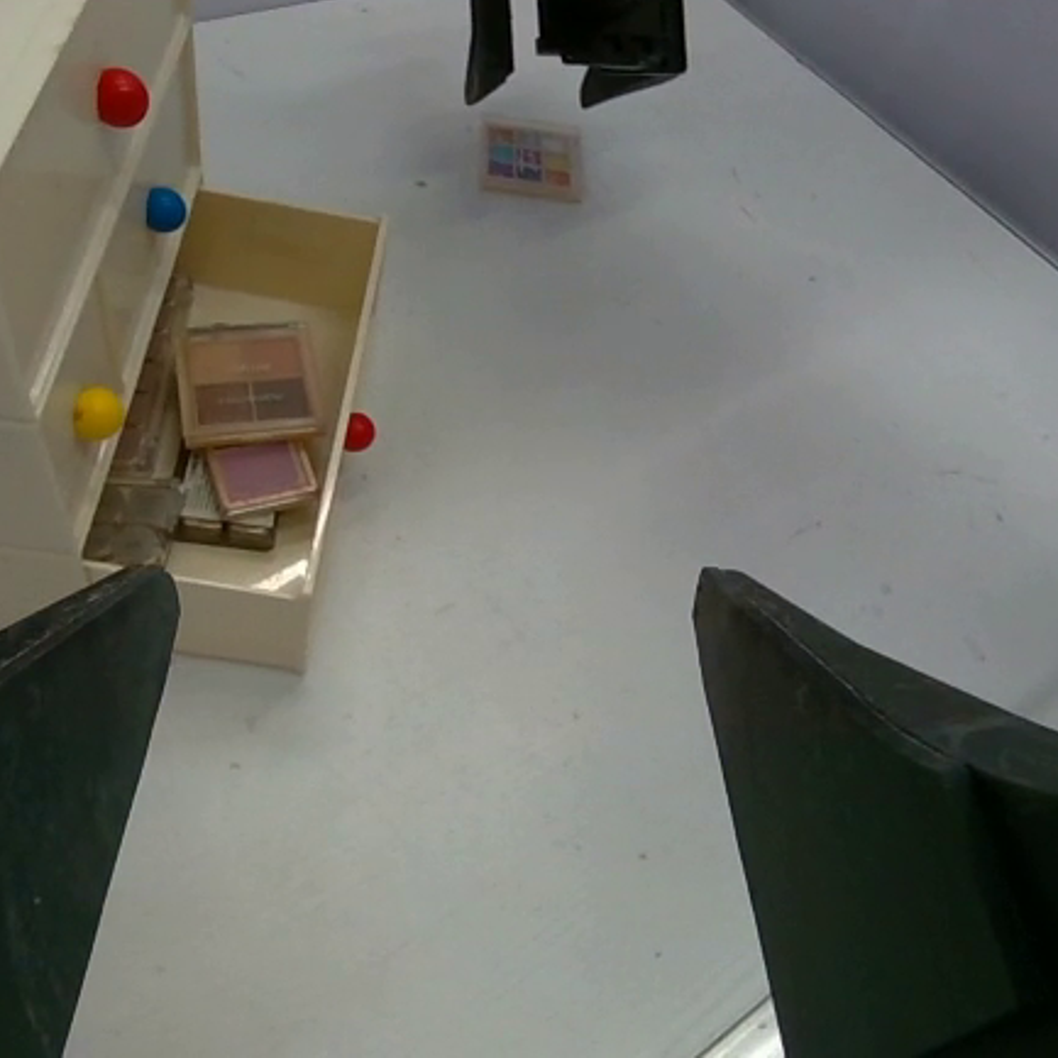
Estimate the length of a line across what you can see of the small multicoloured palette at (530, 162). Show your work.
Physical size ≈ 6.9 cm
Opposite edges: (482, 162), (580, 162)
Apparent size = 580 - 482 = 98 px
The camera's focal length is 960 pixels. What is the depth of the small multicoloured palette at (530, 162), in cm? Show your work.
Depth = focal length * physical size / apparent size = 960 * 6.9 / 98 = 67.6 cm
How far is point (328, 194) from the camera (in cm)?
60.9
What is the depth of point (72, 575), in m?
0.366
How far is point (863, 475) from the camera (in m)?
0.546
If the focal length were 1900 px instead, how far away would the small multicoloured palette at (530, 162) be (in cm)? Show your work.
Depth = focal length * physical size / apparent size = 1900 * 6.9 / 98 = 133.8 cm
